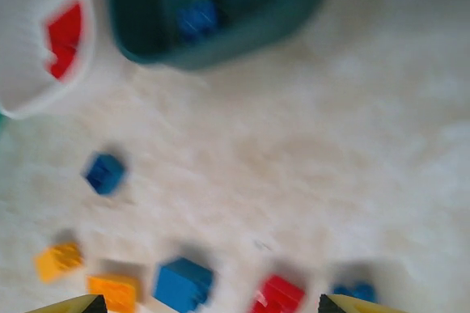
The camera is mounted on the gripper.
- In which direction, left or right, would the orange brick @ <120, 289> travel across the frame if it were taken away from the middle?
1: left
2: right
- 1: left
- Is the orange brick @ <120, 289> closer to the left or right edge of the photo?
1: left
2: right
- 1: left
